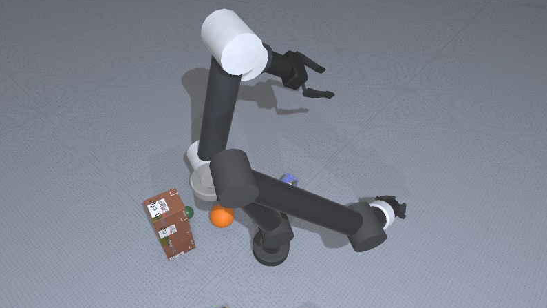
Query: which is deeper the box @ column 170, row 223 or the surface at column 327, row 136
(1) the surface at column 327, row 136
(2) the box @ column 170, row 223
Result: (1) the surface at column 327, row 136
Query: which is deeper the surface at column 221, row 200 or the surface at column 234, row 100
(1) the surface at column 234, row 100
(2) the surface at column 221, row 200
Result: (1) the surface at column 234, row 100
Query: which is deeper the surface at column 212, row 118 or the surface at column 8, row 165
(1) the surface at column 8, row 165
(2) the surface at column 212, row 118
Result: (1) the surface at column 8, row 165
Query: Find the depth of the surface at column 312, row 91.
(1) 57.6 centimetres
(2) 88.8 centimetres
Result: (2) 88.8 centimetres
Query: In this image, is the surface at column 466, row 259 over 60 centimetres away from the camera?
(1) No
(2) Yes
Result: (2) Yes
